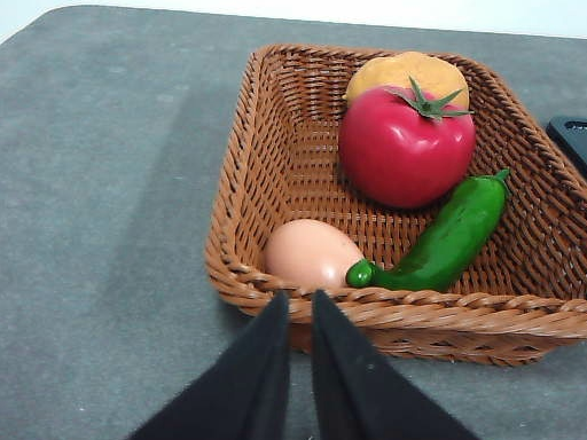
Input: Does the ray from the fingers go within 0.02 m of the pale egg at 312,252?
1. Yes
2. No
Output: 2.
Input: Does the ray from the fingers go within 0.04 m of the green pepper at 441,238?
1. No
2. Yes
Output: 1.
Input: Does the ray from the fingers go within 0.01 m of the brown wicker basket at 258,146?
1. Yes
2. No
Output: 2.
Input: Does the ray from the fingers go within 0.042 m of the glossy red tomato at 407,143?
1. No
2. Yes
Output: 1.
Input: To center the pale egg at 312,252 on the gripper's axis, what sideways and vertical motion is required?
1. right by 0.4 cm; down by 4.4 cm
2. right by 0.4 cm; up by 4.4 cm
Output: 1.
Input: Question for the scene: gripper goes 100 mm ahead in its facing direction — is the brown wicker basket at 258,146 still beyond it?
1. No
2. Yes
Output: 2.
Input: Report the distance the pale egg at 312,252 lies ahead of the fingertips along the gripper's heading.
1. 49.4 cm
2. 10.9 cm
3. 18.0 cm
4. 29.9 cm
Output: 2.
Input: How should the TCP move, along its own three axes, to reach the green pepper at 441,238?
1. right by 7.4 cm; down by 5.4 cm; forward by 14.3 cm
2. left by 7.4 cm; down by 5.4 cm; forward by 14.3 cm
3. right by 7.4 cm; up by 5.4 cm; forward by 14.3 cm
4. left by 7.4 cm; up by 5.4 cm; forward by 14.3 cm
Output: 1.
